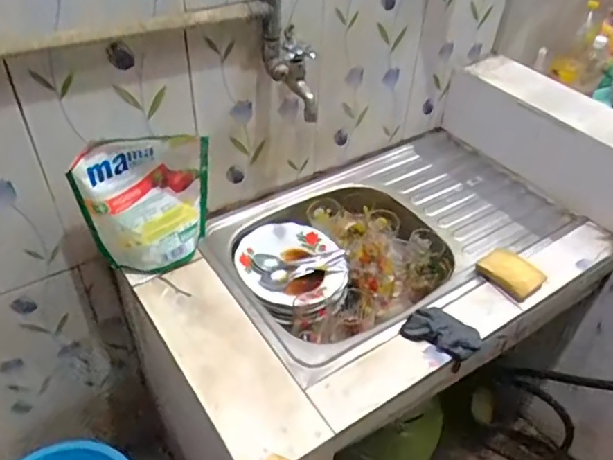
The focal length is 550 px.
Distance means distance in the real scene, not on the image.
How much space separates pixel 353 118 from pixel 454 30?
0.271m

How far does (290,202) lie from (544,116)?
52.9cm

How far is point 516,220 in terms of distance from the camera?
1.110m

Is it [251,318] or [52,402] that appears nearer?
[251,318]

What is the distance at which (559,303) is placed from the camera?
37.82 inches

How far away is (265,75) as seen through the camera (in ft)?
2.978

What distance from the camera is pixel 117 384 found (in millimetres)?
1208

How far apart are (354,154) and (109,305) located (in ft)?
1.888

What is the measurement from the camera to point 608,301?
3.618ft

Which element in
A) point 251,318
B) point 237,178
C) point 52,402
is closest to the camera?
point 251,318

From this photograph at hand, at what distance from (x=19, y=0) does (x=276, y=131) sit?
1.543ft

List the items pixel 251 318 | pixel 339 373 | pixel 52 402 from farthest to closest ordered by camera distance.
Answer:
pixel 52 402 > pixel 251 318 > pixel 339 373

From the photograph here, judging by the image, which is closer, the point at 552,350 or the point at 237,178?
the point at 237,178

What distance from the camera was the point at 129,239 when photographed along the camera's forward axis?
88.6 centimetres

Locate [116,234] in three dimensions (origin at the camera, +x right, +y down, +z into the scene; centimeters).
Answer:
(-29.5, 0.7, 87.1)

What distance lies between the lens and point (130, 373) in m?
1.206

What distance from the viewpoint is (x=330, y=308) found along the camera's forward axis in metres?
0.986

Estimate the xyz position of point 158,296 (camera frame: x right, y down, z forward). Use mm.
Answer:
(-241, 108, 910)

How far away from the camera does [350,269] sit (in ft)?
3.454

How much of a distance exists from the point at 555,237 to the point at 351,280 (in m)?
0.403

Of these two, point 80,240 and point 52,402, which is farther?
point 52,402

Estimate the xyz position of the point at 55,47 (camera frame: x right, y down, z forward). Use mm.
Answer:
(-323, -235, 723)

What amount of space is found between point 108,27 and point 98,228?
0.967 ft
